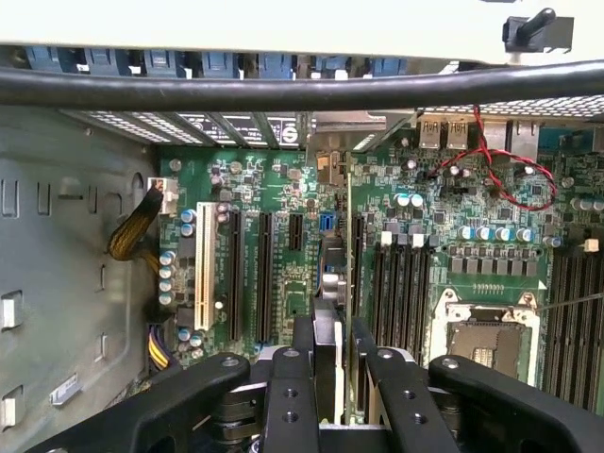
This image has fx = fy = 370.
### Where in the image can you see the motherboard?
283,198

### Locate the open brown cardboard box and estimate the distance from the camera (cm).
The camera can't see the open brown cardboard box from here.

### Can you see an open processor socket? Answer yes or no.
yes

